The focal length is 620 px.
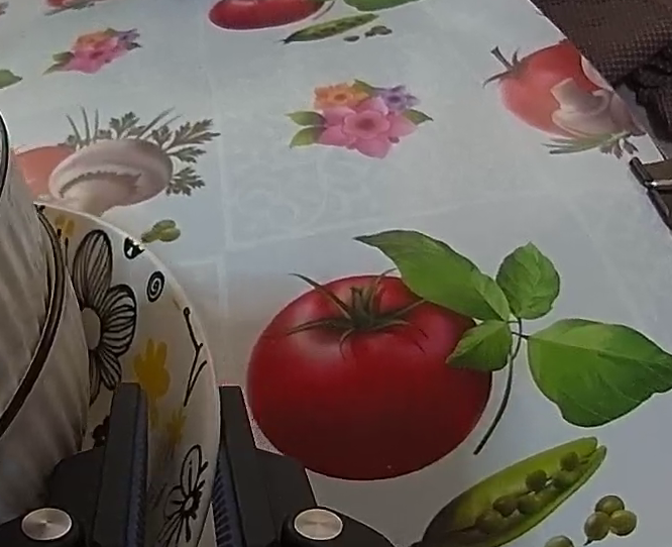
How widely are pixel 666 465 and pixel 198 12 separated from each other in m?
0.336

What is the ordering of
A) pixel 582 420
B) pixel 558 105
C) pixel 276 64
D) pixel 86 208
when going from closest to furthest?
pixel 582 420 < pixel 86 208 < pixel 558 105 < pixel 276 64

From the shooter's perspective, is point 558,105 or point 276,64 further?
point 276,64

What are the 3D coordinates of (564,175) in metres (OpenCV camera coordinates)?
(0.089, -0.035, 0.224)

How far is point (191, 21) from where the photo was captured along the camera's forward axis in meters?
0.338

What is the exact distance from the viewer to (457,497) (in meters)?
0.147

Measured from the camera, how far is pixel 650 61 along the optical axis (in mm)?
537

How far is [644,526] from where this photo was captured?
0.445ft

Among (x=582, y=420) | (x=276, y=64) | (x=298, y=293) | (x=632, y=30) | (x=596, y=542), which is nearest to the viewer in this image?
(x=596, y=542)

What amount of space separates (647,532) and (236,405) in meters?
0.112

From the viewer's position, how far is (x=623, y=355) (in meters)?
0.170

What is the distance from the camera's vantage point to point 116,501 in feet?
0.259

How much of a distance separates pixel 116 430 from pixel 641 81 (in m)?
0.616

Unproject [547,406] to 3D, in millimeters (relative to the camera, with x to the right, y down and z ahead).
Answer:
(60, 36, 162)

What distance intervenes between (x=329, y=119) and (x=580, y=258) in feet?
0.392

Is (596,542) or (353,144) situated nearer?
(596,542)

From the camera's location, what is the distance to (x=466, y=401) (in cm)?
16.5

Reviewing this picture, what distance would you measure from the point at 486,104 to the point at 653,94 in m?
0.404

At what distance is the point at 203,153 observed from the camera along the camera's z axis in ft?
0.813

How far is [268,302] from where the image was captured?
19.3 cm

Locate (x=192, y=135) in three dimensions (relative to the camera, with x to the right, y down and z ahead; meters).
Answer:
(-0.061, -0.059, 0.257)

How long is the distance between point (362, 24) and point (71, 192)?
0.583 feet
